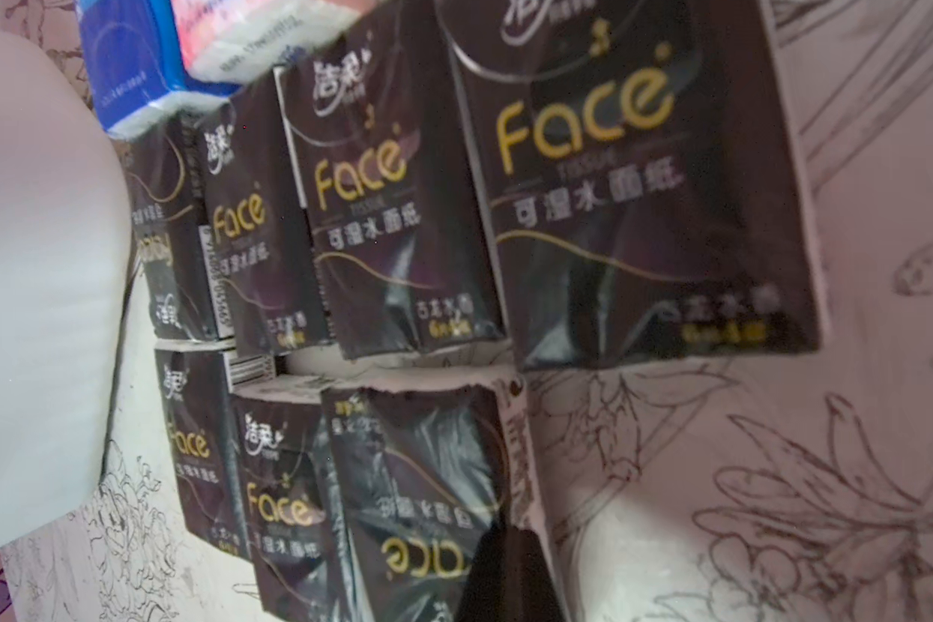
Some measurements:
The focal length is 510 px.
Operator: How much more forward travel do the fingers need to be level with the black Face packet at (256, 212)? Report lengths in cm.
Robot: 5.5 cm
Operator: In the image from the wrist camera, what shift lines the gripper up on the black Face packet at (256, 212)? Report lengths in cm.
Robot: 6.3 cm left, 4.5 cm up
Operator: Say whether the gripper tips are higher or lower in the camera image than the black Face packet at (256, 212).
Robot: lower
